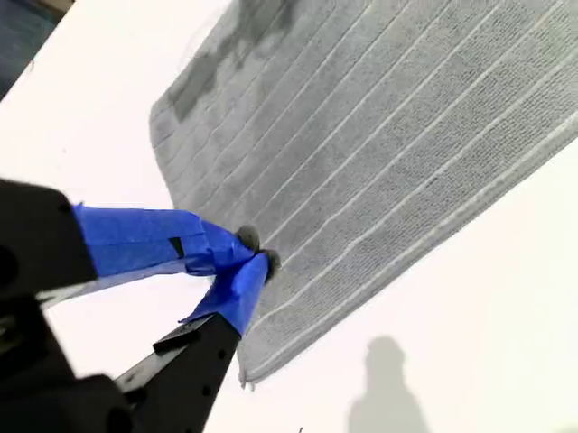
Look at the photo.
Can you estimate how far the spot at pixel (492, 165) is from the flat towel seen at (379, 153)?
66 millimetres
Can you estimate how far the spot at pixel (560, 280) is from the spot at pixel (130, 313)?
337 millimetres
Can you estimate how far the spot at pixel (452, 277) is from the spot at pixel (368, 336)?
61 millimetres
